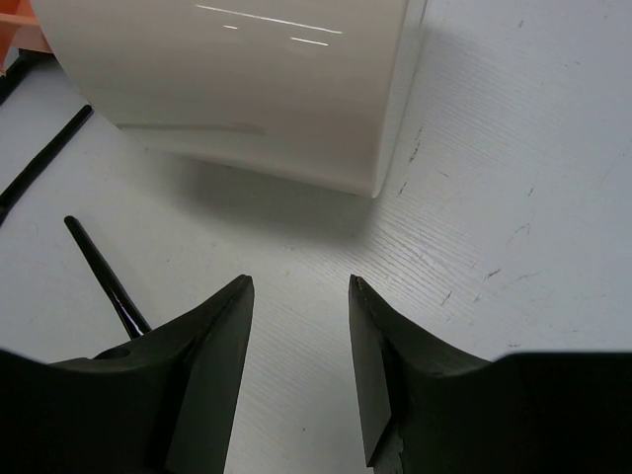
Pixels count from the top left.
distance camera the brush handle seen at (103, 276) About 14.7 in.
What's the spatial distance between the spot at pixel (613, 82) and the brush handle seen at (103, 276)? About 19.8 in.
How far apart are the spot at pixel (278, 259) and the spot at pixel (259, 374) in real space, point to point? About 4.1 in.
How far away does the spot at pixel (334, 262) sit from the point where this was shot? About 13.7 in.
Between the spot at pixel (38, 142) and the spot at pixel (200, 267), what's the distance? About 9.6 in.
